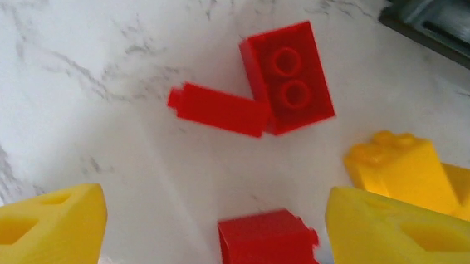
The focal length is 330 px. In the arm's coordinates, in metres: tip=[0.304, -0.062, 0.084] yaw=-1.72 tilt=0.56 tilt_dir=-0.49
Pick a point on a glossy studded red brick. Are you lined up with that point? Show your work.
Glossy studded red brick: pixel (281, 57)
Going straight down, the gripper lands at: (188, 160)
Offset right in the image: about 0.041 m
Offset up in the image: about 0.052 m
Image right, in the arm's axes = (cos(yaw), sin(yaw)) = (cos(-1.72), sin(-1.72)) = (-0.149, -0.989)
Image up, in the arm's axes = (-sin(yaw), cos(yaw)) = (0.989, -0.149)
Move = offset right * image right + offset up * image up = 0.041 * (-0.149, -0.989) + 0.052 * (0.989, -0.149) = (0.045, -0.048) m
Target = tip + move = (0.304, -0.062) + (0.045, -0.048) = (0.349, -0.110) m
Length of the move = sqrt(0.045^2 + (-0.048)^2) = 0.066 m
Lined up (within 0.02 m)? 0.066 >= 0.02, so no
